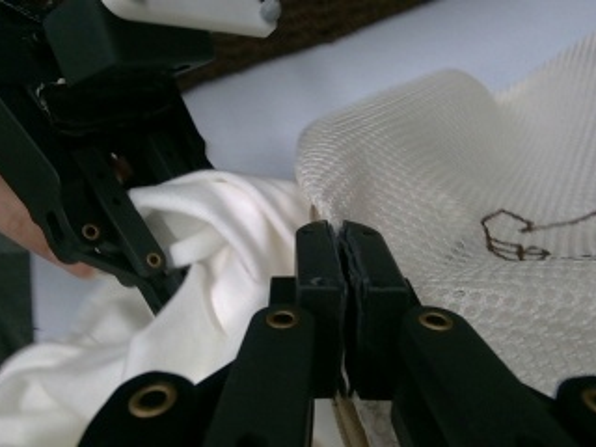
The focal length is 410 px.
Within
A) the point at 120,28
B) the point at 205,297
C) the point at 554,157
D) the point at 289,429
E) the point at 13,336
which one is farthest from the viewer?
the point at 13,336

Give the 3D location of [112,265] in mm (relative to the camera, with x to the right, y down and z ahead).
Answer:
(-67, 15, 146)

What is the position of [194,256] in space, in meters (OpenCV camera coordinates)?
(-0.040, 0.013, 0.155)

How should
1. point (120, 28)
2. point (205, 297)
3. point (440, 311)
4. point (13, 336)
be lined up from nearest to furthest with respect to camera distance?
point (440, 311)
point (120, 28)
point (205, 297)
point (13, 336)

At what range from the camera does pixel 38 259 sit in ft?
0.887

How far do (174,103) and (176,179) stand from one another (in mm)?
33

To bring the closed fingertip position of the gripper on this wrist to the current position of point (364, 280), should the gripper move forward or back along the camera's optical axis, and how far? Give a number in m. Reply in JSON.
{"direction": "back", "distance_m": 0.035}

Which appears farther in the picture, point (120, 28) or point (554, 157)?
point (554, 157)

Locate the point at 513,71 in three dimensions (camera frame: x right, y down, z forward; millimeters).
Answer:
(152, -107, 286)

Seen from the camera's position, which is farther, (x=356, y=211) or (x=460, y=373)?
(x=356, y=211)

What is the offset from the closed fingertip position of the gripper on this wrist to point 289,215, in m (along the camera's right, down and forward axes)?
(-0.011, -0.010, 0.035)

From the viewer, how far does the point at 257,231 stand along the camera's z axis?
0.141 m

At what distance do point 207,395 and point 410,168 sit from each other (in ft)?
0.516

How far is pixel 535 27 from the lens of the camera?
30.4 centimetres

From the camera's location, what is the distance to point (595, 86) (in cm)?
25.6

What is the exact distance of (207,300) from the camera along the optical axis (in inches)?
5.77

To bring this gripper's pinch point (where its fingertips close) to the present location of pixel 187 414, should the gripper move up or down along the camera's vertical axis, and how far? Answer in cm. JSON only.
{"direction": "down", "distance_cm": 1.8}

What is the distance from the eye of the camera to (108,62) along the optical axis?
10.9 cm

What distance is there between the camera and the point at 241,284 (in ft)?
0.464

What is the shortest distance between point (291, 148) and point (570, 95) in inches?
7.17

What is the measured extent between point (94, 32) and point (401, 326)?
0.106m

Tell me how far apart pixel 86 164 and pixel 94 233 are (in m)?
0.024

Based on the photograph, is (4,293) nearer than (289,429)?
No

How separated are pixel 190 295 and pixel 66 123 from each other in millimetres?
71

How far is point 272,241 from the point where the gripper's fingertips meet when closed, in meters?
0.034

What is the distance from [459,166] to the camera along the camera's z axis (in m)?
0.214

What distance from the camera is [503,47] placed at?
30.0 centimetres
